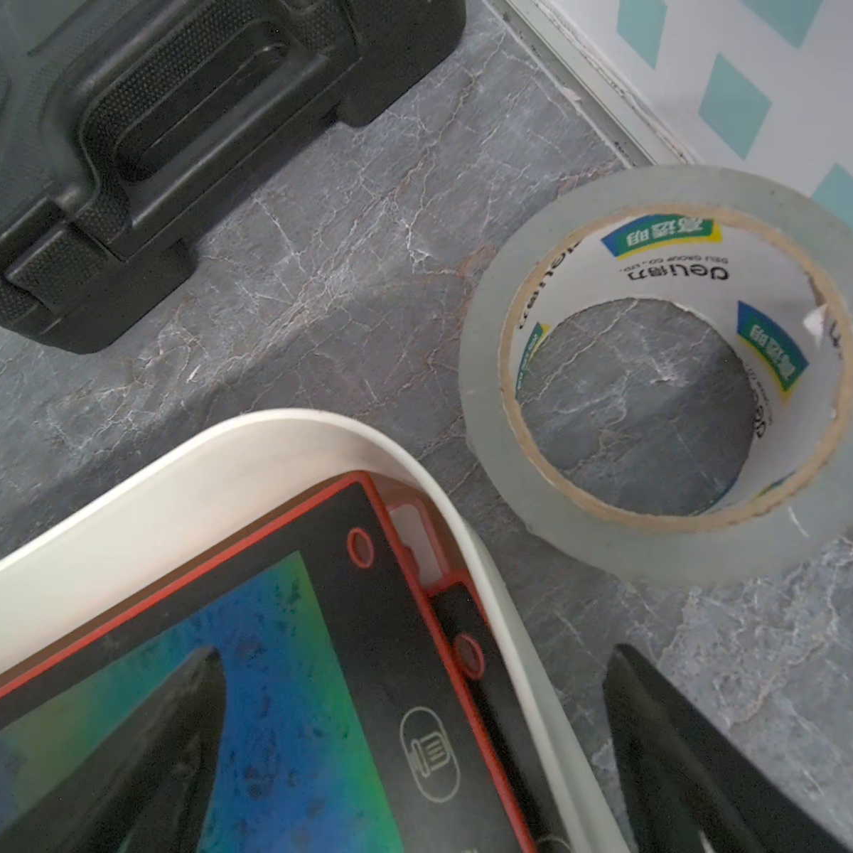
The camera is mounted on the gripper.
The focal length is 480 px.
What vertical jog, in the end effector's frame, puts the fingertips in line with the black hard case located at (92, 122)?
1) 100 mm up
2) 100 mm down
-> 1
Lateral offset, tool tip to the tape roll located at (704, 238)?
1) 80 mm to the right
2) 80 mm to the left
-> 1
What lateral correction lines the TCP up with the black hard case?
1) 132 mm to the left
2) 132 mm to the right
-> 1
To have my jaws aim straight at the tape roll, which way in my camera view: up or down?
1) down
2) up
-> 2
